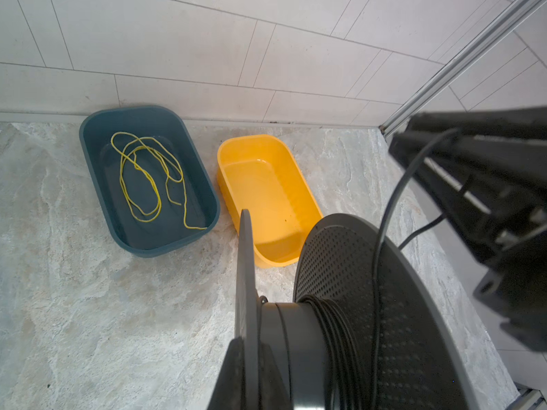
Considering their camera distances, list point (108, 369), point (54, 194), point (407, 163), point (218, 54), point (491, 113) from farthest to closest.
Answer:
1. point (218, 54)
2. point (54, 194)
3. point (108, 369)
4. point (407, 163)
5. point (491, 113)

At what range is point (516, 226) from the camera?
0.404 ft

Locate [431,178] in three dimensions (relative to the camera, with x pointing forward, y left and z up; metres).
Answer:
(0.142, -0.087, 0.013)

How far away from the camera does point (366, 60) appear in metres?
0.58

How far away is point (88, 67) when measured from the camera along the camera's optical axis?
0.36 metres

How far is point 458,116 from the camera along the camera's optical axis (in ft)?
0.43

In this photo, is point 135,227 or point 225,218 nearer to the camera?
point 135,227

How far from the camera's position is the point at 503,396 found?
1.831 feet

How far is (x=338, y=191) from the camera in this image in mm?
606

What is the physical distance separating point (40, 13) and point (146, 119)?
0.562 feet

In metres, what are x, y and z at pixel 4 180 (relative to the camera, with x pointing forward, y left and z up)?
(0.304, 0.413, 0.038)

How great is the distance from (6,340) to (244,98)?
558mm

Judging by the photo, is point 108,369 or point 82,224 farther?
point 82,224

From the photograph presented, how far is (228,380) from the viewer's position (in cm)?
6.5

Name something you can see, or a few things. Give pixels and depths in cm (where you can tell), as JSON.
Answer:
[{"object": "dark grey spool", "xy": [297, 330]}, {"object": "yellow bin", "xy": [222, 166]}, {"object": "teal bin", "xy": [88, 148], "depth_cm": 32.2}, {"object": "loose yellow-green cord", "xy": [154, 191]}]

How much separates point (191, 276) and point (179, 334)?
0.271ft

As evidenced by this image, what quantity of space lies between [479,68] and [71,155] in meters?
0.93

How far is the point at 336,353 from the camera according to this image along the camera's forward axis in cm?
11.3
